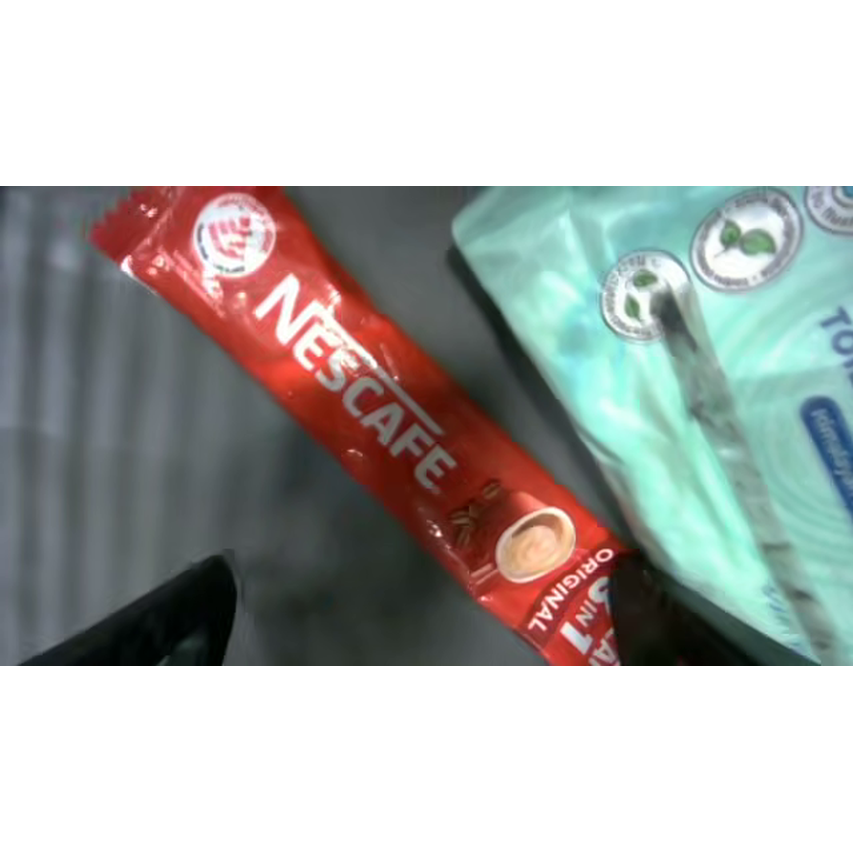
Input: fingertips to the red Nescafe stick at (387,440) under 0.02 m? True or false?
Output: false
